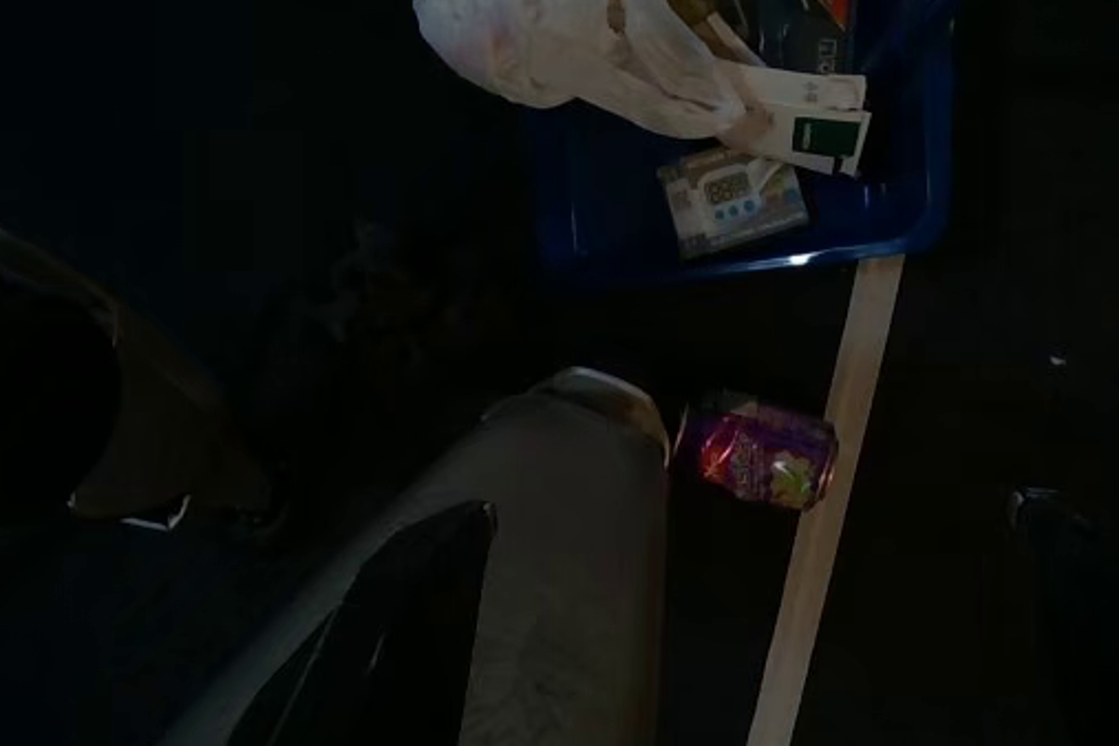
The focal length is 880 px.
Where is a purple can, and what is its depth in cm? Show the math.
Pixel: (755, 455)
Edge pixels: (681, 429), (831, 474)
Span in pixels = sqrt((831 - 681)^2 + (474 - 429)^2) = 157 px
Real span: about 10.4 cm
Depth = focal length * real span / span in pixels = 880 * 10.4 / 157 = 58.3 cm
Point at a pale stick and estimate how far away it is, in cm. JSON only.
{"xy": [822, 535], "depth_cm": 63.5}
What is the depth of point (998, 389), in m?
0.622
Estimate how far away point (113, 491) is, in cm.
36.2
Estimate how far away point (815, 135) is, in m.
0.538
